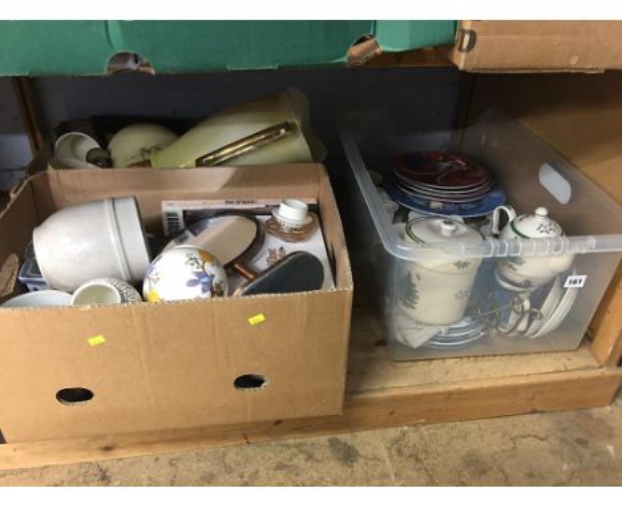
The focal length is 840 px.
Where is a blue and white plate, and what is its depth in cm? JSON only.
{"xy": [448, 206], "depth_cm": 184.8}
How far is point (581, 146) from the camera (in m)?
1.73
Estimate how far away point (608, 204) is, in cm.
163.4
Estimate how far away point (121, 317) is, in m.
1.37
